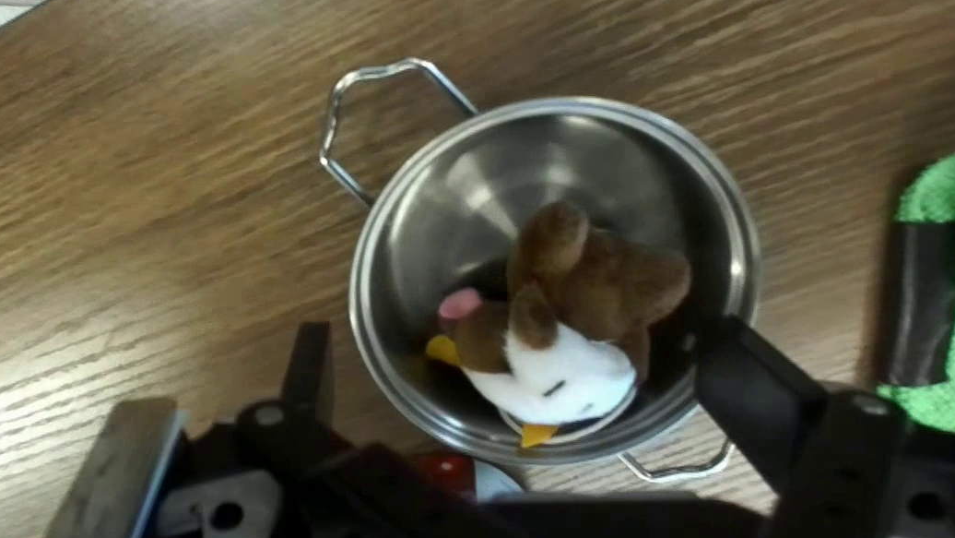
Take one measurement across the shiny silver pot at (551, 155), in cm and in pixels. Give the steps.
Real size ≈ 9.3 cm
Edge pixels: (495, 460), (560, 98)
Apparent size = √((560 − 495)² + (460 − 98)²) = 368 px
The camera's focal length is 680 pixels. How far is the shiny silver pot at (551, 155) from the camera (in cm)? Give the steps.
Depth = focal length × real size / apparent size = 680 × 9.3 / 368 = 17.2 cm
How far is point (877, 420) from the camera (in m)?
0.10
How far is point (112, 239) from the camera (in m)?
0.20
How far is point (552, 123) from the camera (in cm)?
16.1
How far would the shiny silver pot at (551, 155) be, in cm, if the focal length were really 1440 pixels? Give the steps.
Depth = focal length × real size / apparent size = 1440 × 9.3 / 368 = 36.4 cm
